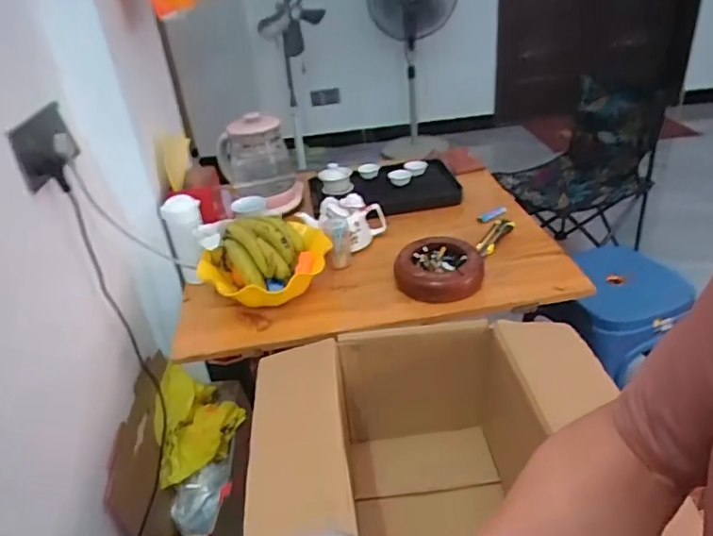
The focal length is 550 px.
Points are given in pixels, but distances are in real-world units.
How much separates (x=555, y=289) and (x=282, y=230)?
53.7 cm

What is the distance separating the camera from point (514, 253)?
1.122 metres

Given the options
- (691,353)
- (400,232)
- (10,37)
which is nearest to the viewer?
(691,353)

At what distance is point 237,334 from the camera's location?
0.970 m

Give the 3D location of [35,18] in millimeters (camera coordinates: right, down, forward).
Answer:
(-423, -328, 721)

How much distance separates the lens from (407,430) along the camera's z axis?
1024 millimetres

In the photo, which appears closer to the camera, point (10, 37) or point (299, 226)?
point (10, 37)

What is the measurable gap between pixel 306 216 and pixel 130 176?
0.356 meters

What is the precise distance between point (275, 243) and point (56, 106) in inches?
16.27

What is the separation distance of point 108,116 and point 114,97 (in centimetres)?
4.3

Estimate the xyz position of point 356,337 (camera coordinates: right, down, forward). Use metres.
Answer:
(0.001, 0.114, 0.899)

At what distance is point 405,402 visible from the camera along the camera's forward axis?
0.995 m

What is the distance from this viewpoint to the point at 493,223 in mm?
1225

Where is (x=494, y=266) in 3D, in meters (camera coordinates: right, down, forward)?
(0.274, -0.003, 1.088)

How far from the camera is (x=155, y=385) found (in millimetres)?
1069

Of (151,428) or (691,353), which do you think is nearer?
(691,353)

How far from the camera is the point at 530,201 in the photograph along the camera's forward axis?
200.2cm

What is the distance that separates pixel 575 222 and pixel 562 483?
1.865 meters

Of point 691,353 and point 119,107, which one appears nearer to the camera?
point 691,353

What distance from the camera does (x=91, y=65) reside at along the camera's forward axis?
77.8 centimetres

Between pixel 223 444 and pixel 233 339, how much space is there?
276mm

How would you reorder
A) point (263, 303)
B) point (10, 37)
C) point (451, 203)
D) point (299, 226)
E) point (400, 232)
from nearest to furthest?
1. point (10, 37)
2. point (263, 303)
3. point (299, 226)
4. point (400, 232)
5. point (451, 203)

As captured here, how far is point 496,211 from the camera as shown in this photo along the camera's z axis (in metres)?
1.275
